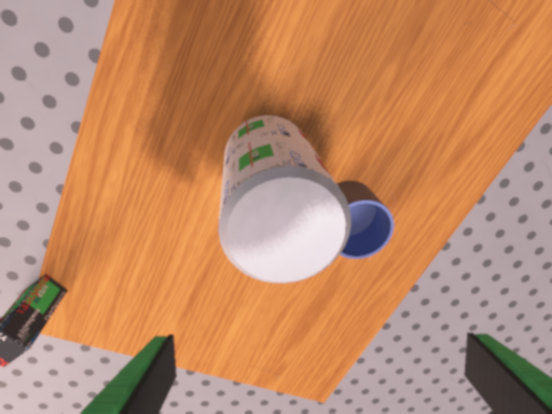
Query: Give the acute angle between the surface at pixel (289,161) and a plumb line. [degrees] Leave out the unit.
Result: 1
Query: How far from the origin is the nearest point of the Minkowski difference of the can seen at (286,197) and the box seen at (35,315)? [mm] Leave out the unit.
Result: 180
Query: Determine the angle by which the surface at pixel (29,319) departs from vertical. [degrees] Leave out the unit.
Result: 0
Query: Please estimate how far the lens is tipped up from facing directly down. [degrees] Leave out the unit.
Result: 26
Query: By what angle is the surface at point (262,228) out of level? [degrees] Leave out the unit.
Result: 0
